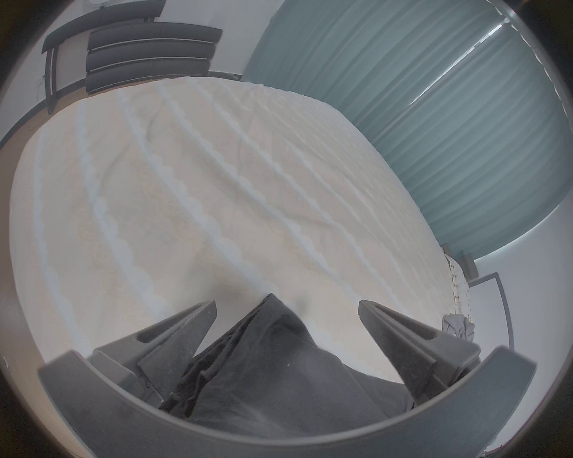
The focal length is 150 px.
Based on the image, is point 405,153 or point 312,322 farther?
point 405,153

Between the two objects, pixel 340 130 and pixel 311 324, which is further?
pixel 340 130

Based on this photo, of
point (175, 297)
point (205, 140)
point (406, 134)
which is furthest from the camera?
point (406, 134)

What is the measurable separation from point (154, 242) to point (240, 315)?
97mm

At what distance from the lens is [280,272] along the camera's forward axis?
6.33 inches

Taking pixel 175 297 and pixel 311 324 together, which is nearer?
pixel 175 297

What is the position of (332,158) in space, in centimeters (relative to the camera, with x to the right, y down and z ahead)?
(12.0, -18.3, 36.9)

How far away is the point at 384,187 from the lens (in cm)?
54.0

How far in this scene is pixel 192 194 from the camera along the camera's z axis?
5.70 inches

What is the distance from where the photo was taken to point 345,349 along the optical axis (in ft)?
0.513

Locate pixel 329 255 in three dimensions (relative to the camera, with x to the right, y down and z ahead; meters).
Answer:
(0.060, 0.036, 0.208)

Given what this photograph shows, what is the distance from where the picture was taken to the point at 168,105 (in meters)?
0.170

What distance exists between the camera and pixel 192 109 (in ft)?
0.641

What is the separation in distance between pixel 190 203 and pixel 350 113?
1541 millimetres

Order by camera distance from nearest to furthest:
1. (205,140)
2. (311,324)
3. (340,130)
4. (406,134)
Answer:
(311,324) → (205,140) → (340,130) → (406,134)

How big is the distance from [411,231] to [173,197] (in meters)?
0.718

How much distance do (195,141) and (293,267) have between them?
0.210m

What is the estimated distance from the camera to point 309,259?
0.617 ft

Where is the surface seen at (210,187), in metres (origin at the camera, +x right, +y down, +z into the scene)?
(-0.083, -0.047, 0.159)

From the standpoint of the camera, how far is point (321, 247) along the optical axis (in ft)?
0.679

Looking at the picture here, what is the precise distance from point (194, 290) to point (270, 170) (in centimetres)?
19.1

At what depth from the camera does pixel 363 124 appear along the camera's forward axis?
43.33 inches

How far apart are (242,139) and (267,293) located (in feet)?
0.759
